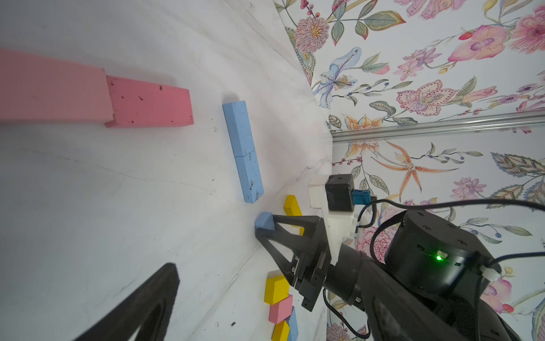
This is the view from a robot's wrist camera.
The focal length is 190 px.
1. What is the depth value of the spot at (186, 272)? No need to be exact. Reply in plain English.
About 17 cm.
2. The spot at (132, 169) closer than 6 cm to the lens?
No
3. Range to the spot at (322, 154)? No need to be exact. Reply in plain English.
Estimated at 64 cm.
4. is the camera less than 30 cm away from the spot at (306, 99)
No
